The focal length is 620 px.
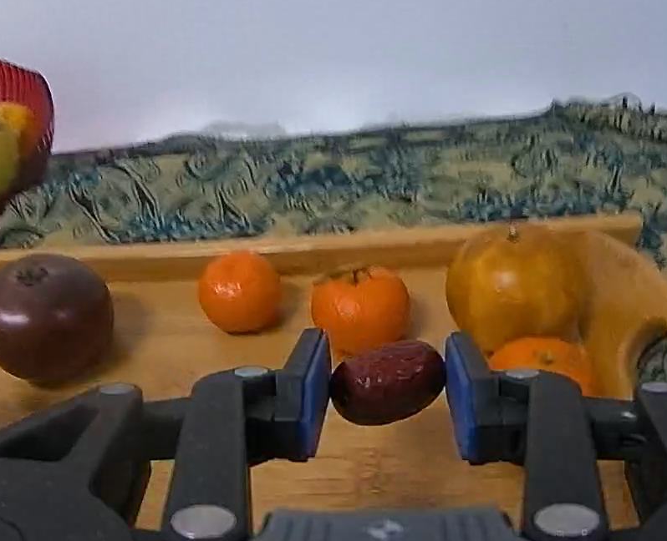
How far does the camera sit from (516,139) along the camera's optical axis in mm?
457

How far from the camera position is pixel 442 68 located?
0.572 m

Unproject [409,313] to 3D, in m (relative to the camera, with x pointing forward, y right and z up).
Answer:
(0.246, 0.030, -0.017)

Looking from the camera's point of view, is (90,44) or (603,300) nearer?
(603,300)

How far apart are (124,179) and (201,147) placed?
5.75 inches

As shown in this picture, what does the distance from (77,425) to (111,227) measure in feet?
1.135

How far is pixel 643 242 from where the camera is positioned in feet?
0.985

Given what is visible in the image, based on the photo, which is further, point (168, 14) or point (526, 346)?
point (168, 14)

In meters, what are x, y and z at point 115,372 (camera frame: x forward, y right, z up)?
(0.263, -0.097, -0.047)

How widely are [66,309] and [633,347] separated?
0.227 metres

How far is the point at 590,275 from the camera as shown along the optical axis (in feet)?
0.818

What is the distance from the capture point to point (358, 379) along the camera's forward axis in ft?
0.445

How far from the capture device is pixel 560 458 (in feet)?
0.239

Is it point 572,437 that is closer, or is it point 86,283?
point 572,437

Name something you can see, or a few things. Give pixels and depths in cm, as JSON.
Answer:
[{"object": "tray", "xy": [312, 245], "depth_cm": 29.9}]

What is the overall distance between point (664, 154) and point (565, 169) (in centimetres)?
8.5

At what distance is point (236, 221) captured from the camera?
1.268ft

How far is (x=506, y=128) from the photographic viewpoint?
48.5 centimetres
